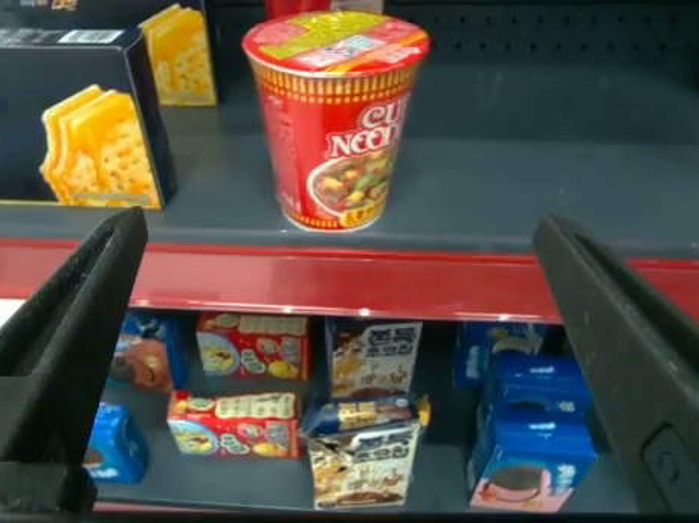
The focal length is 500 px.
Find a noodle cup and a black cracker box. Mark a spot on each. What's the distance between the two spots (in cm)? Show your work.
Noodle cup: at (336, 60), depth ≈ 22.1 cm
Black cracker box: at (20, 105), depth ≈ 26.2 cm
Gap in the image plane ≈ 16.4 cm
Depth gap = 26.2 − 22.1 = 4.1 cm
Straight-line distance = √(gap in the image plane² + depth gap²) = √(16.4² + 4.1²) = 16.9 cm
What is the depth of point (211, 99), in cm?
39.6
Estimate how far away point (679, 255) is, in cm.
25.2
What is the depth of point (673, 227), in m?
0.271
